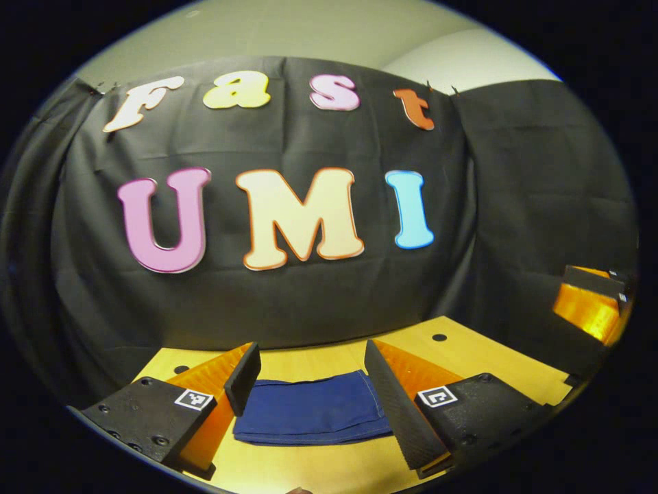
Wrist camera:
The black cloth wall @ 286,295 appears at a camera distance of 54.7cm.
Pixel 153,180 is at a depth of 36.6cm.
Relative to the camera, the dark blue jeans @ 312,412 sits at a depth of 32.0cm.
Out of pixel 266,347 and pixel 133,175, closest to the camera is pixel 133,175.
